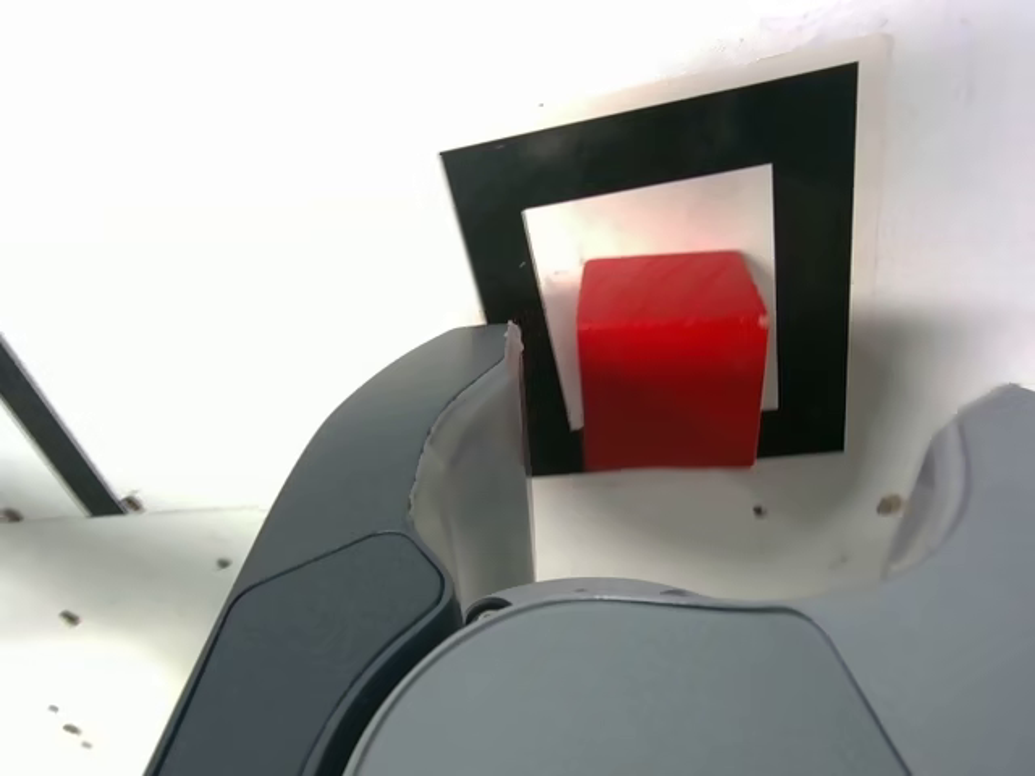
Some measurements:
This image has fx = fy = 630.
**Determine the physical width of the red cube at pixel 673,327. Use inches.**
The red cube at pixel 673,327: about 1.5 in.

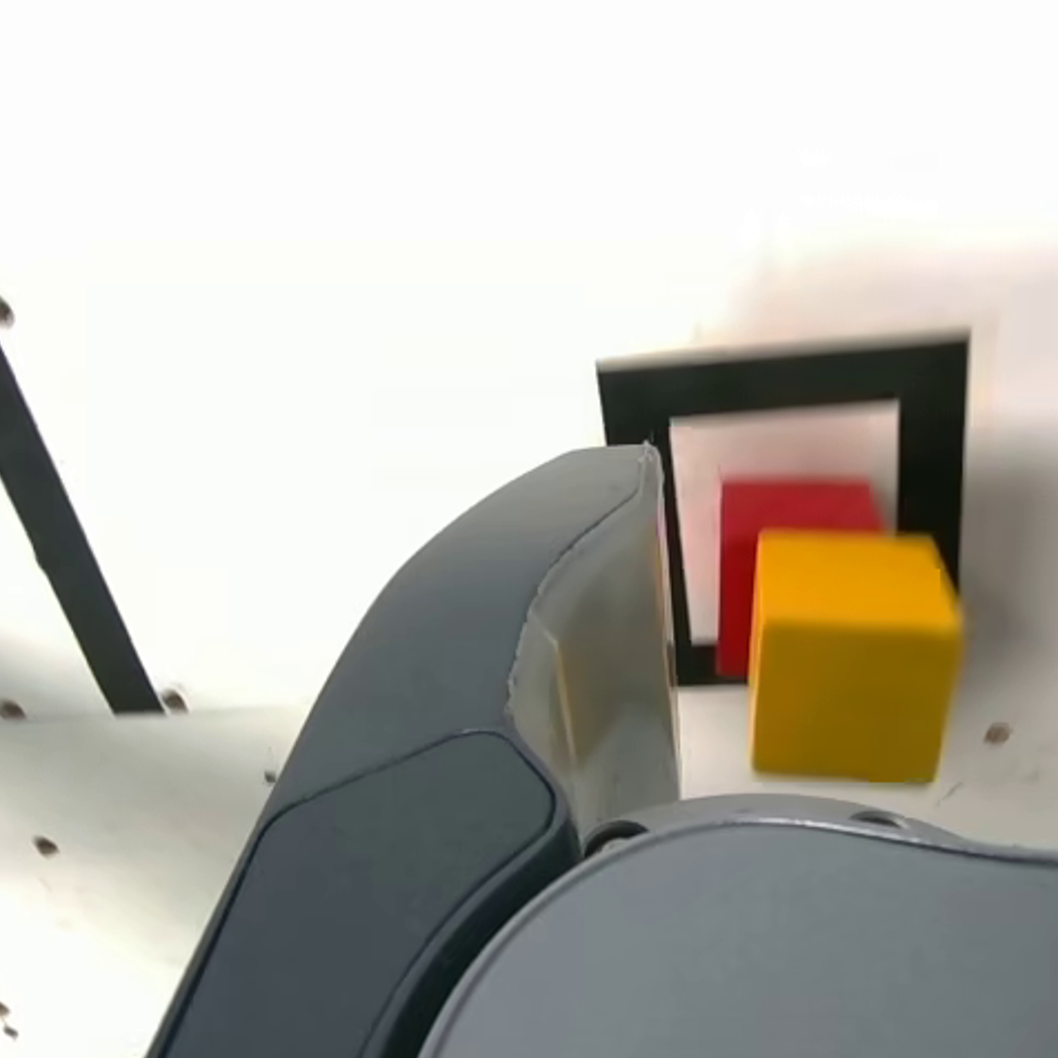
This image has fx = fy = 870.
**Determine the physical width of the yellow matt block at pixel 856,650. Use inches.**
The yellow matt block at pixel 856,650: about 1.6 in.

